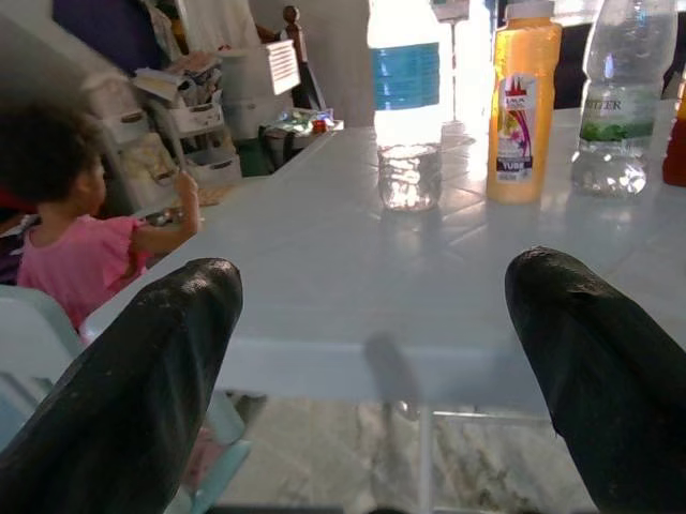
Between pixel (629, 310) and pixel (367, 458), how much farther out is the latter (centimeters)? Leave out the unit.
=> 98.0
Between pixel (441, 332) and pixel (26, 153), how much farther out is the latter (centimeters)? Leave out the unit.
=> 56.9
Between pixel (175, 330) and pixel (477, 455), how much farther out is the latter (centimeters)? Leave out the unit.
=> 96.6
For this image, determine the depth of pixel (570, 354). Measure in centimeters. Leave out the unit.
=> 7.4
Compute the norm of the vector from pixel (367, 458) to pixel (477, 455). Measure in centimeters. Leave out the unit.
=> 26.2
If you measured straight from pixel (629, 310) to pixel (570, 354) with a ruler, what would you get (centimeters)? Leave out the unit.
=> 1.2
